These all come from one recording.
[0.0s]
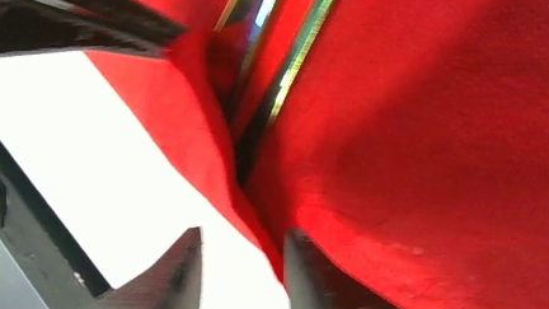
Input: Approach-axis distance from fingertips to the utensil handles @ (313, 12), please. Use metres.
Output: I'd say 0.042 meters.
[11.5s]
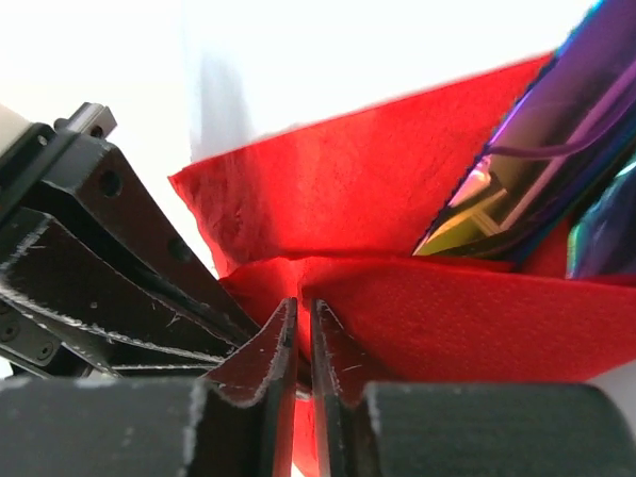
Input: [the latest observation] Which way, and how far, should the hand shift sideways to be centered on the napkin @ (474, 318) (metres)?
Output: Roughly 0.038 meters right for the napkin @ (474, 318).
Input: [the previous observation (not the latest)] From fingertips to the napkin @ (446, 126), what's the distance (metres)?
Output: Close to 0.064 meters.
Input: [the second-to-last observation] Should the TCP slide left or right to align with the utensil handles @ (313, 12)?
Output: It's right for the utensil handles @ (313, 12).
